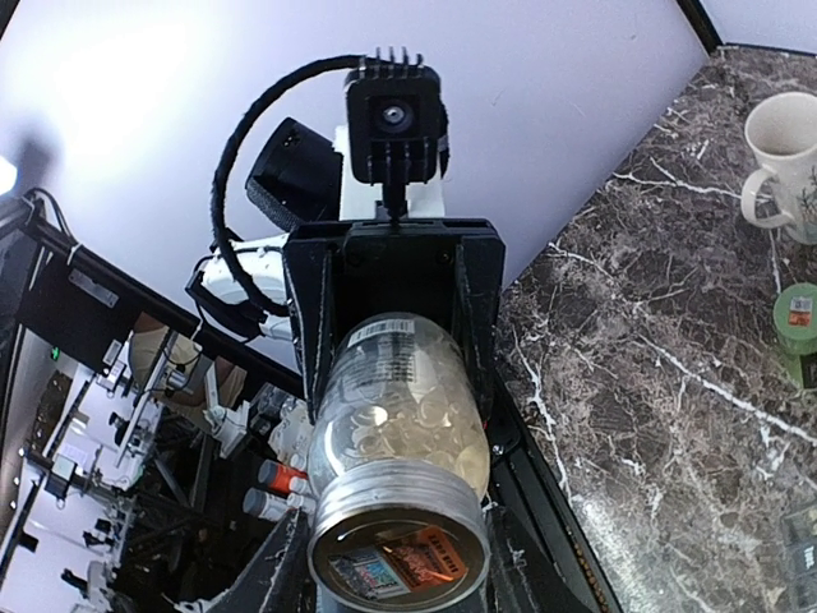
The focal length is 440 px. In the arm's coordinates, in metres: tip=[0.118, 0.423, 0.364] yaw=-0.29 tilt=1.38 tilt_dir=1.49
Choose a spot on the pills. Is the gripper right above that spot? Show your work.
Pills: at (409, 428)
Spot straight below the gripper: (397, 529)
Error right in the picture ≈ 0.006 m
Error up in the picture ≈ 0.026 m
Picture right, in the arm's axes = (cos(yaw), sin(yaw)) = (cos(-0.29), sin(-0.29)) = (0.958, -0.286)
Picture up, in the arm's axes = (-sin(yaw), cos(yaw)) = (0.286, 0.958)
Move = error right · picture right + error up · picture up = 0.006 · (0.958, -0.286) + 0.026 · (0.286, 0.958) = (0.013, 0.023) m
Target = tip + move = (0.118, 0.423) + (0.013, 0.023) = (0.131, 0.446) m
Length of the move = √(0.013² + 0.023²) = 0.026 m
Lined up (within 0.02 m)? 0.026 ≥ 0.02, so no
